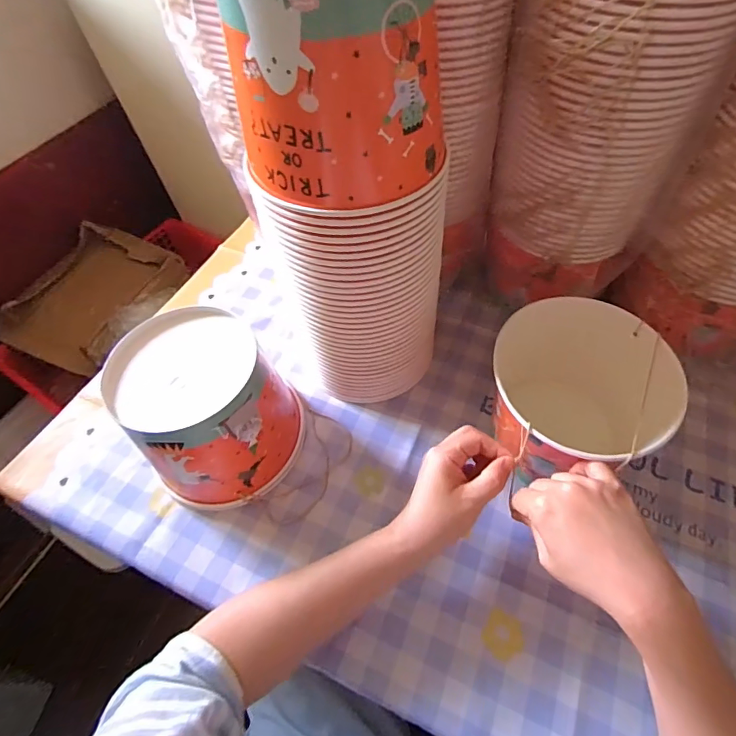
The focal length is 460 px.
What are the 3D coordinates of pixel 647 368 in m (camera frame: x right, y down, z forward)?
(0.243, 0.000, 0.381)

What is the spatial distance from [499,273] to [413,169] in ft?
0.85

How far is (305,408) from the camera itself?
540 mm

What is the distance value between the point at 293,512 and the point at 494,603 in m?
0.21

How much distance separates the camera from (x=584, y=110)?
1.071ft

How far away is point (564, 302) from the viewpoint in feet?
1.37

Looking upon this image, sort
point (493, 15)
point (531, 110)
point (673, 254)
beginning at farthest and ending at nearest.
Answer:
1. point (673, 254)
2. point (531, 110)
3. point (493, 15)

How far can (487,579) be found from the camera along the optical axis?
1.433 feet

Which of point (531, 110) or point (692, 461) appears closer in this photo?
point (531, 110)

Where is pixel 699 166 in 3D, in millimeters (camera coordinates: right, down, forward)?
(283, -172, 355)

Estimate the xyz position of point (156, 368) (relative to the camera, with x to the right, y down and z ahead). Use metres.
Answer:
(-0.183, -0.002, 0.417)

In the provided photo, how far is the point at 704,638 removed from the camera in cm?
27.5

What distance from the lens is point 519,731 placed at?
0.38 meters

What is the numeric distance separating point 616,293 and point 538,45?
276 mm

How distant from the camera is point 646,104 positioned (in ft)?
1.05

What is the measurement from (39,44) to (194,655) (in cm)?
115.3

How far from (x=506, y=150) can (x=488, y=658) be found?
0.46 m

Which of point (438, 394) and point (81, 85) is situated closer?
point (438, 394)

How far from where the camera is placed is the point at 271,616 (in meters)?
0.37

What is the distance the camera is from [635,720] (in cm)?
37.6

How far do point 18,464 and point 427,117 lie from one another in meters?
0.55

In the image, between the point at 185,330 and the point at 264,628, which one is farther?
the point at 185,330

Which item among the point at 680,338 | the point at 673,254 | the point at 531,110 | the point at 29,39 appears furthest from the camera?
the point at 29,39
